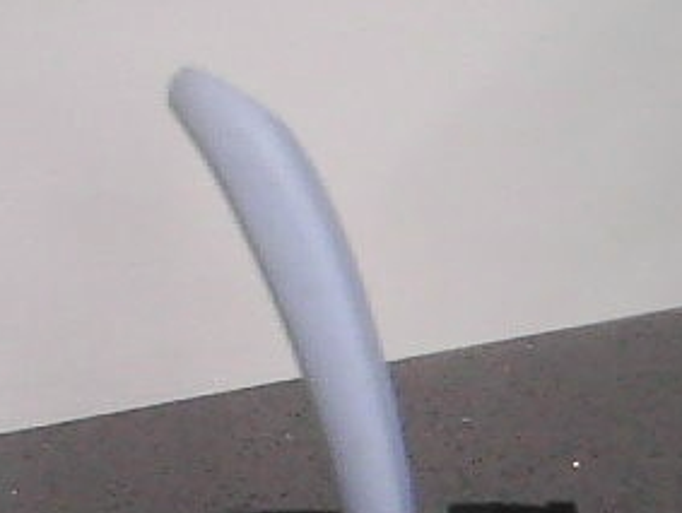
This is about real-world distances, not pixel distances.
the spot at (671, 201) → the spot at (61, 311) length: 35.8 centimeters
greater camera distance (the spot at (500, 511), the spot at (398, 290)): The spot at (398, 290)
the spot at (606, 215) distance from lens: 69.9 centimeters
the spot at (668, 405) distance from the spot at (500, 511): 58.2 centimeters
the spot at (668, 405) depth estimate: 65.9 centimeters
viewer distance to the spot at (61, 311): 65.5 centimeters
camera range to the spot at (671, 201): 70.4 centimeters
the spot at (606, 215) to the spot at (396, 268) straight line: 12.9 centimeters
